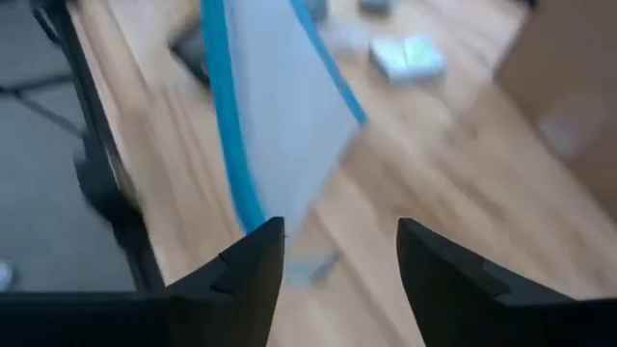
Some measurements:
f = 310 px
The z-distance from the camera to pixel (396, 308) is 25 cm.
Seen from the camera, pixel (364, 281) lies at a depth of 26 cm.
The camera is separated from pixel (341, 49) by 45 cm.
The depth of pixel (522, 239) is 30 cm.
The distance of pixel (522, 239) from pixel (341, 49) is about 33 cm.
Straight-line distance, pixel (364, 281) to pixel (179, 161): 21 cm.
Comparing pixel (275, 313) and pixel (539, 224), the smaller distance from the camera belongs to pixel (275, 313).
